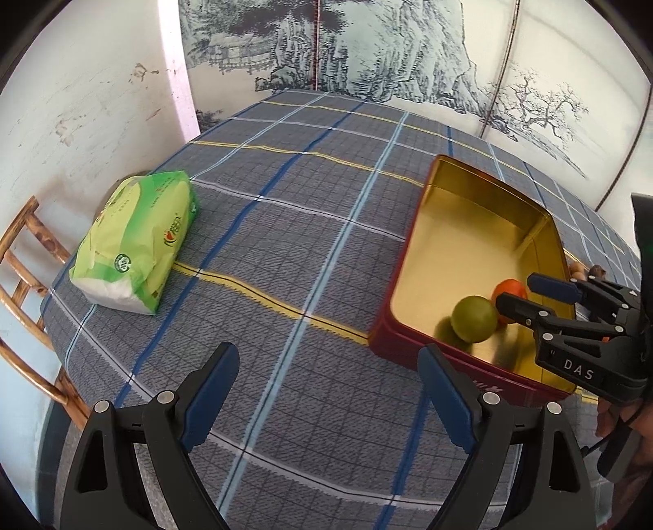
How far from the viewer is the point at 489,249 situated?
237 millimetres

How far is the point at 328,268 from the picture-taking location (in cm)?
21.1

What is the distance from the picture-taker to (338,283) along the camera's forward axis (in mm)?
204

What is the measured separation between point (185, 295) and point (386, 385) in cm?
17.3

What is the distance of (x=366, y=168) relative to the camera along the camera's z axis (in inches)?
11.94

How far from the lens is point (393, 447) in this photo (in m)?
0.13

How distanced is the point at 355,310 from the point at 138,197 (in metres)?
0.21

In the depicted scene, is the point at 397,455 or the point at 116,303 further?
the point at 116,303

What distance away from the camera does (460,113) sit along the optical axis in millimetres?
507

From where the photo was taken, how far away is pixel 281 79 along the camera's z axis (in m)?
0.57

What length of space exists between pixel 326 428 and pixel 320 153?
12.66 inches

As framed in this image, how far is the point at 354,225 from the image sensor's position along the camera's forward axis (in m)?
0.24

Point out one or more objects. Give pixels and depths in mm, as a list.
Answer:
- bench (286,228): 235 mm

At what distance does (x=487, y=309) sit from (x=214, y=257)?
22.9cm

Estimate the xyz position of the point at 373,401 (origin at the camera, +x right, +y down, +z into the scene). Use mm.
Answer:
(31, 84, 152)

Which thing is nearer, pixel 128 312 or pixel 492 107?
pixel 128 312

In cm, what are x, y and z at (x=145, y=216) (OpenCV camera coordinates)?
(-15.1, -5.0, 16.4)

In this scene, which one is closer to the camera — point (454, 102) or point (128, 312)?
point (128, 312)
